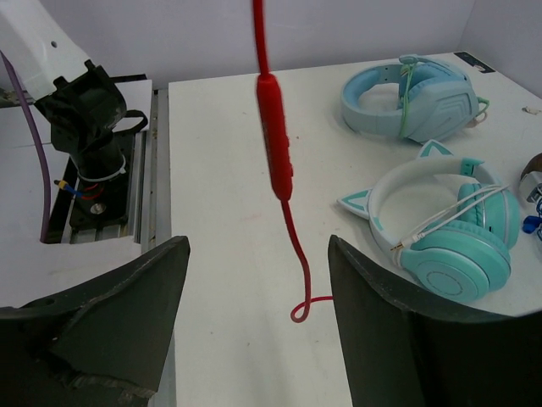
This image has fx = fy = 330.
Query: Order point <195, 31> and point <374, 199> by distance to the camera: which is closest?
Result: Point <374, 199>.
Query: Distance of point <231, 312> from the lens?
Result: 340 millimeters.
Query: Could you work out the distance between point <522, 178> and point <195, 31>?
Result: 618 millimeters.
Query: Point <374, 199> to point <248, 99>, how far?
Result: 343 millimeters.
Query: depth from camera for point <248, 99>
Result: 635 millimeters.
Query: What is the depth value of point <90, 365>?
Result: 69 millimeters.
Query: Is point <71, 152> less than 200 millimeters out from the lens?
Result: Nope.
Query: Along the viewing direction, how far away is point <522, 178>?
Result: 436 millimeters.
